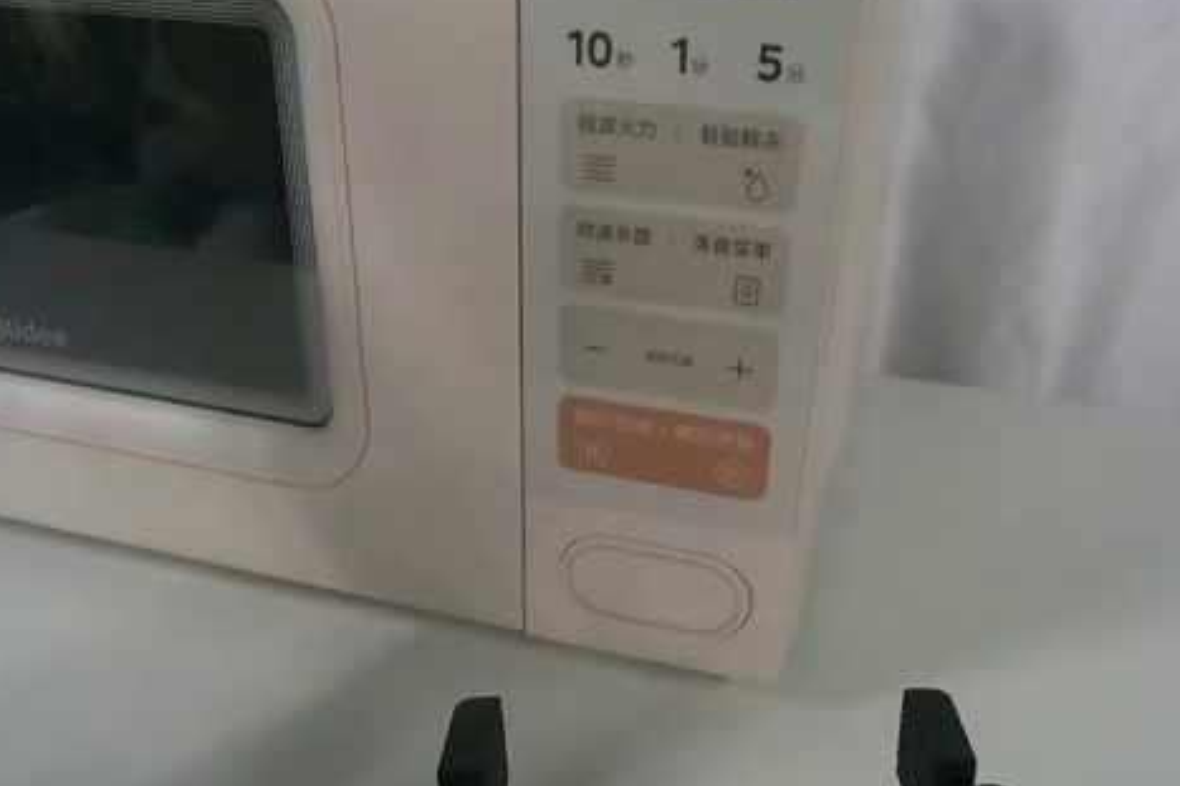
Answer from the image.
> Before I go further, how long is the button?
around 2.2 in
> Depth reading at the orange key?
around 10.6 in
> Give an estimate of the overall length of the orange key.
around 2.3 in
